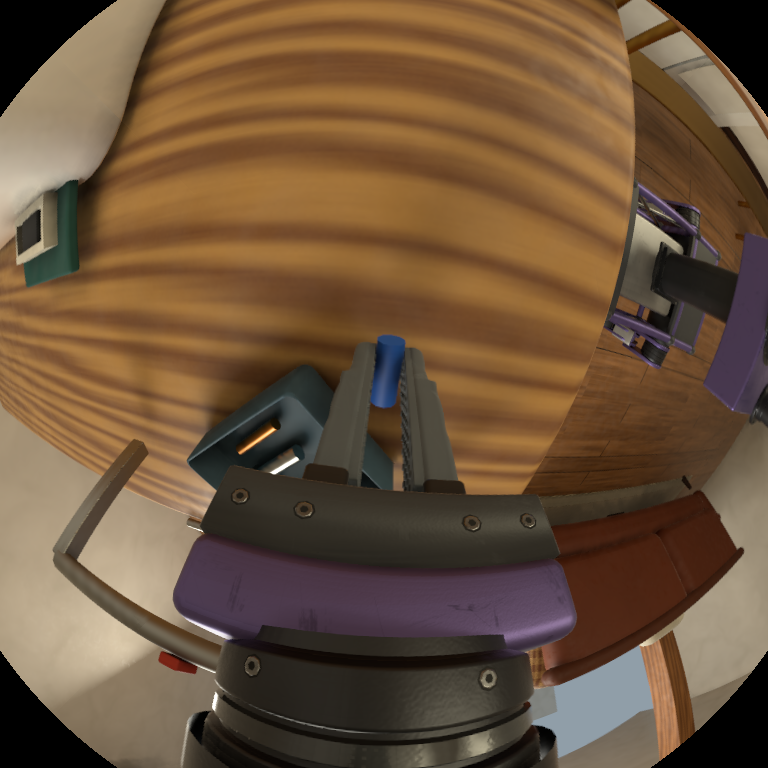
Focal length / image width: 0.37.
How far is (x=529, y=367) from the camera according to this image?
207 millimetres

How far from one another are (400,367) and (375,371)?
1.4 cm

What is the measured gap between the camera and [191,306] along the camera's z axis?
0.188m

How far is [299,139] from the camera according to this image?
12.9 cm

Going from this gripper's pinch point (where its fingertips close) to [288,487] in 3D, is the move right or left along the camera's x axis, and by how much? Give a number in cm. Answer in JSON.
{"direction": "left", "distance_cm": 2.4}

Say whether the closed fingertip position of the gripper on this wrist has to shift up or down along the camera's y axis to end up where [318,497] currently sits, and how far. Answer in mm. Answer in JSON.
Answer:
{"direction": "down", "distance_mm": 41}

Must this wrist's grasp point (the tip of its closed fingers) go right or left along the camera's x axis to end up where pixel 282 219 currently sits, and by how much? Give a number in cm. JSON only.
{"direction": "left", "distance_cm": 7.1}

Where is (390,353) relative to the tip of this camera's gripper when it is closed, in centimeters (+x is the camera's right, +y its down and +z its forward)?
(0.1, 0.0, -1.9)

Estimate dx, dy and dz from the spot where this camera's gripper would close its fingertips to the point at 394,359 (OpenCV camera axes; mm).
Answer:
(3, 3, -16)

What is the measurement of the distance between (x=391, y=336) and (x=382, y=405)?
4.1 centimetres

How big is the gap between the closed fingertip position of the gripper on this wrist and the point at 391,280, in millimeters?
55

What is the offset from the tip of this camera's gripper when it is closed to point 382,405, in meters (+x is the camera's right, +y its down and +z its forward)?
(-0.004, 0.028, -0.001)

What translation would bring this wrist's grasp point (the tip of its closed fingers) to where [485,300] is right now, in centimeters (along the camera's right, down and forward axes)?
(6.8, -4.3, 1.5)

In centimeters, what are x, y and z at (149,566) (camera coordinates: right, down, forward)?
(-182.8, 142.3, 131.5)

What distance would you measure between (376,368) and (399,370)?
0.043 ft

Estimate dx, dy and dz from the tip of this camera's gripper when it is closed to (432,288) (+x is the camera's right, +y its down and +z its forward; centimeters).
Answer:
(3.0, -4.9, 1.3)

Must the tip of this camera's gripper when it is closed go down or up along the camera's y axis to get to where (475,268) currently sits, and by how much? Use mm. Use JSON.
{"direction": "up", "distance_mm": 62}

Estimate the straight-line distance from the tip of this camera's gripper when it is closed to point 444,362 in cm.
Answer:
5.9

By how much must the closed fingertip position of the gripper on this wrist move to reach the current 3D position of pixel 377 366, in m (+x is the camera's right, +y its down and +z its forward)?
(-0.006, 0.006, -0.011)

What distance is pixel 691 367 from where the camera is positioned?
1.073 meters
